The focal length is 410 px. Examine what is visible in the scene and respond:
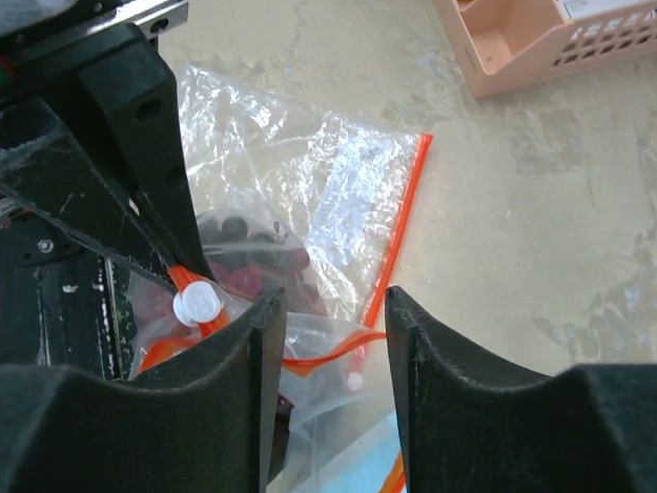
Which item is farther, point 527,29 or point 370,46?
point 370,46

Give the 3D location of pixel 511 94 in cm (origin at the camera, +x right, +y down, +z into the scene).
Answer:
(20.1, -16.8, 44.8)

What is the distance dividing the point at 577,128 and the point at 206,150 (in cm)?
39.9

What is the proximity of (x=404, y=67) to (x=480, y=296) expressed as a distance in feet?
0.876

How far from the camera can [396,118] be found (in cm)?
44.7

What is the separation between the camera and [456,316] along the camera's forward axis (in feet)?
1.276

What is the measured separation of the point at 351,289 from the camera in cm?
40.0

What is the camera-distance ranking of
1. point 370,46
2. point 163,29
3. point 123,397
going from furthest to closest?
point 370,46 → point 163,29 → point 123,397

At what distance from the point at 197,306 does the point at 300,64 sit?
391 mm

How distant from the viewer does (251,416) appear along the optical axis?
8.5cm

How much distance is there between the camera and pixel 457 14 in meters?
0.430

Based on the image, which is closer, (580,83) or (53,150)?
(53,150)

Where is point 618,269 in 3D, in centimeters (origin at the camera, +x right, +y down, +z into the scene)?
(28.3, 2.3, 39.2)

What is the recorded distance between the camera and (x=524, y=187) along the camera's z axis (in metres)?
0.419

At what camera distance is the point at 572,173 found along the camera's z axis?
420mm

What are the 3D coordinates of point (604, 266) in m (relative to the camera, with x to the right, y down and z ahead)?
(0.271, 0.020, 0.393)

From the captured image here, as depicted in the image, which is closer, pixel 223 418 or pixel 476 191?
pixel 223 418

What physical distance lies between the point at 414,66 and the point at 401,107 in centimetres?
5.5

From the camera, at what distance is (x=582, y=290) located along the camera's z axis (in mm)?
389

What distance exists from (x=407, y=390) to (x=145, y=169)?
101 millimetres

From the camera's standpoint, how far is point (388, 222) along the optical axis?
1.363 ft

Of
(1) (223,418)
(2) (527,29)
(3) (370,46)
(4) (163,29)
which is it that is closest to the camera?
(1) (223,418)

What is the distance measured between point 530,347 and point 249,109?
1.237 ft
